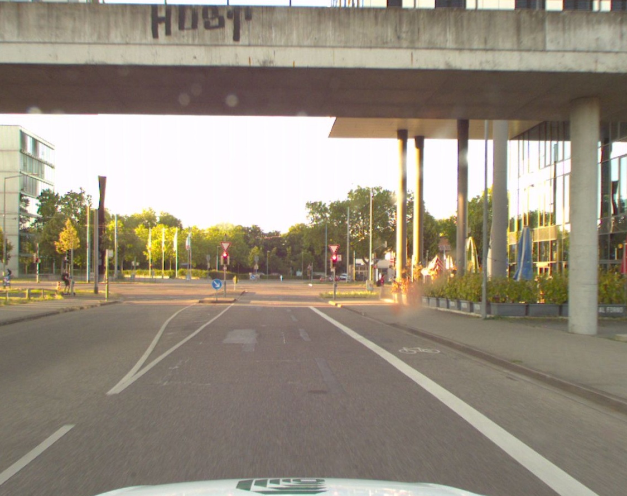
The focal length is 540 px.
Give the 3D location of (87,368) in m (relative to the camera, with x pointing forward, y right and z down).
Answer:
(8.75, -3.84, 2.00)

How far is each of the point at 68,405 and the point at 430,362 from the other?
584cm

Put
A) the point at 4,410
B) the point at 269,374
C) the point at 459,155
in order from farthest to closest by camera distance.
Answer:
the point at 459,155, the point at 269,374, the point at 4,410

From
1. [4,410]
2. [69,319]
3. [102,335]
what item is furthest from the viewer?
[69,319]

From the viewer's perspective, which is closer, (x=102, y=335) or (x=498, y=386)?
(x=498, y=386)

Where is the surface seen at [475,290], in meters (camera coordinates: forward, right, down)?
(19.27, 5.52, 1.49)

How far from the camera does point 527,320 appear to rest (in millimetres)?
17298

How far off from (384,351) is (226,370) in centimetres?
352

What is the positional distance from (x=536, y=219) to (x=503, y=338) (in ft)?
76.5

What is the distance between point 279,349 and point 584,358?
5.49 metres

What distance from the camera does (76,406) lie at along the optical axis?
6134 millimetres

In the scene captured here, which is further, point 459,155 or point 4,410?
point 459,155

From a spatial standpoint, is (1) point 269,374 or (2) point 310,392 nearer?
(2) point 310,392

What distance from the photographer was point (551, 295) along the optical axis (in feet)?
60.0

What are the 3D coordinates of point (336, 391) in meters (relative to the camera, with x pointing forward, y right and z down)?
(7.04, 0.26, 1.86)

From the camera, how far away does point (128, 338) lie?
43.6 feet

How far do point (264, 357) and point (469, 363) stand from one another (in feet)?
11.9

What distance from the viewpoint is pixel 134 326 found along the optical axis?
1682 cm

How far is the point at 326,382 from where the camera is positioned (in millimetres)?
7647

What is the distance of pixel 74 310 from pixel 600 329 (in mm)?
21879

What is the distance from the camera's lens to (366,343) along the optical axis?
1206 centimetres

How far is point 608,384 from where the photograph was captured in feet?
22.5

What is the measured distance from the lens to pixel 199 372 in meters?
8.46
